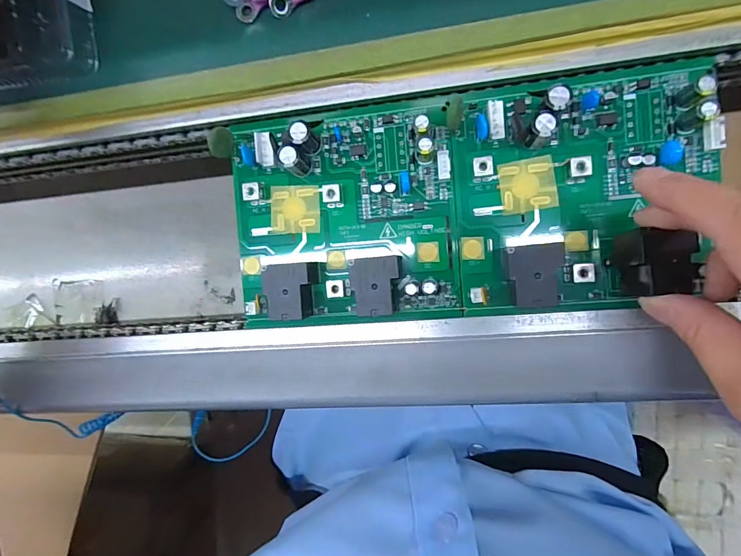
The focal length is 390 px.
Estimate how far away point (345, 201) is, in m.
0.203
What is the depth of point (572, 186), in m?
0.179
